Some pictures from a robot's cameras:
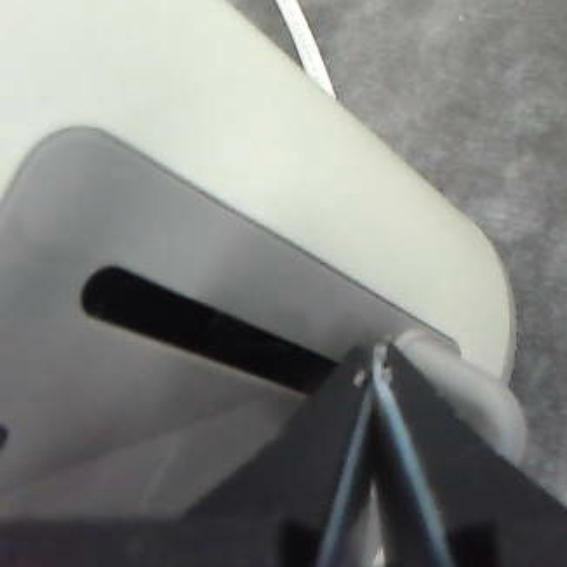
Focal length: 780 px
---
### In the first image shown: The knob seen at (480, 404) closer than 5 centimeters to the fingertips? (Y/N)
Y

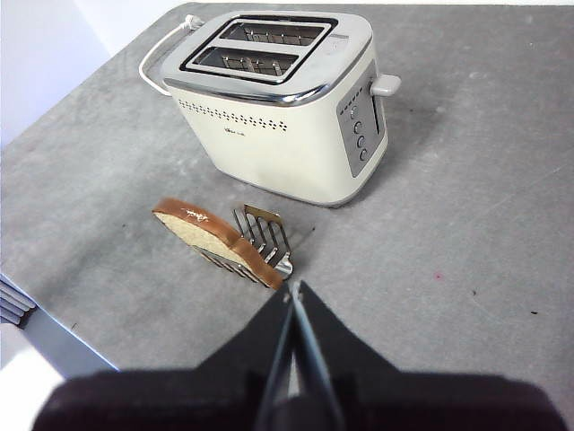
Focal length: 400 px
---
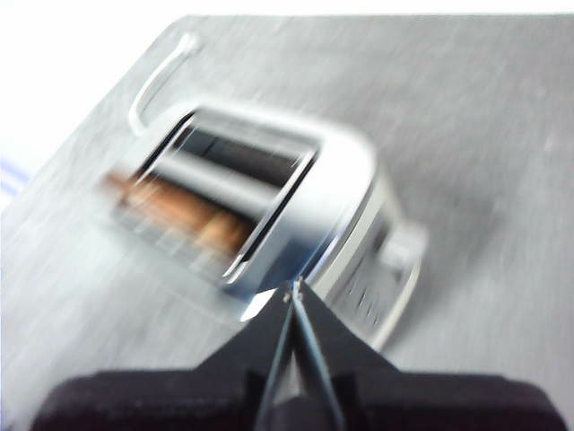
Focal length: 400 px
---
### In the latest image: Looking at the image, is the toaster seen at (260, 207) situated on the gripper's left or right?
The answer is left.

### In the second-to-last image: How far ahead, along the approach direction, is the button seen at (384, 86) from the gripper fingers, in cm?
About 33.9 centimeters, forward only.

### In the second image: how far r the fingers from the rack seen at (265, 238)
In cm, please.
Approximately 39.5 centimeters.

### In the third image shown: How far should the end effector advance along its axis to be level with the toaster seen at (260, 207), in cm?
Looks like 15.3 centimeters.

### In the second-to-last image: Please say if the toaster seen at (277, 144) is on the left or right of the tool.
For the toaster seen at (277, 144), it's left.

